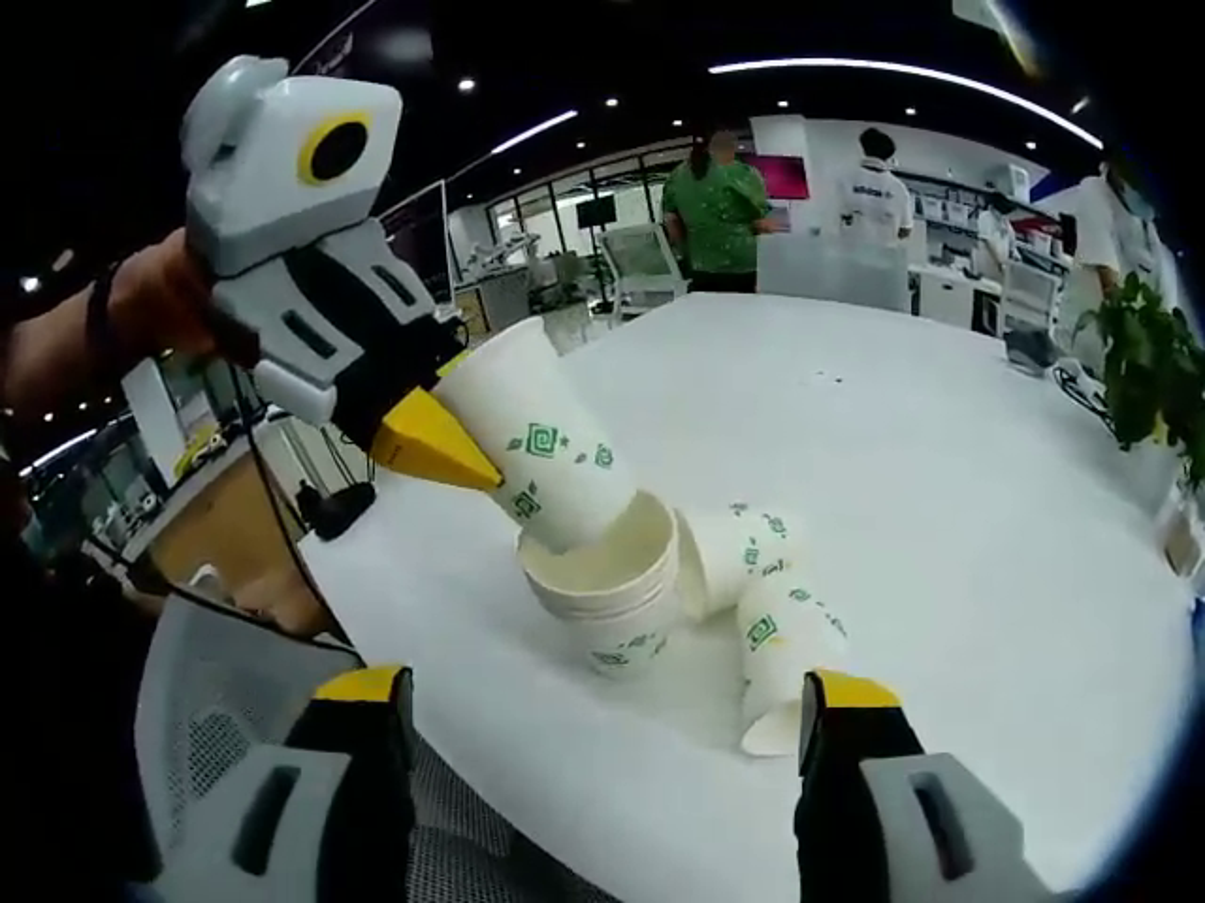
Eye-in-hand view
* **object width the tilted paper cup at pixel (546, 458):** 39 mm
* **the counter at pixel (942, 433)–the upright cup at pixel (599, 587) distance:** 453 mm
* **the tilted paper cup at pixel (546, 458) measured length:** 84 mm
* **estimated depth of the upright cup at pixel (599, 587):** 163 mm
